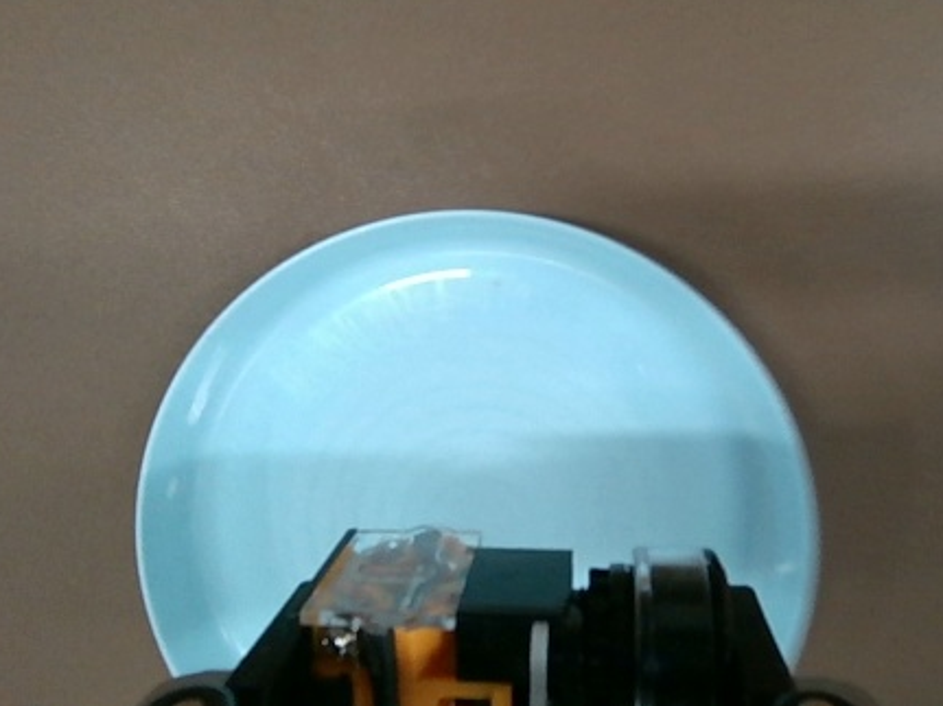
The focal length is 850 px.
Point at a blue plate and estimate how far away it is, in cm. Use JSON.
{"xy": [499, 374], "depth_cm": 23.4}
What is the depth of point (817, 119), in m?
0.233
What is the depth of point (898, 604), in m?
0.252
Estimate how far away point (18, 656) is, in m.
0.255
